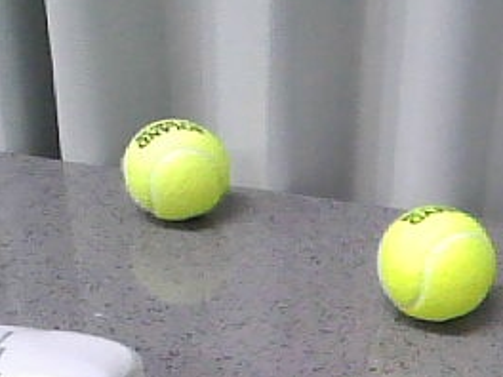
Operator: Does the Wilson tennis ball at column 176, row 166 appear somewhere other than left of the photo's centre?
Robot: no
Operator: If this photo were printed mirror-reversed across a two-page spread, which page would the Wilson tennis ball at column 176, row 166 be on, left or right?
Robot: right
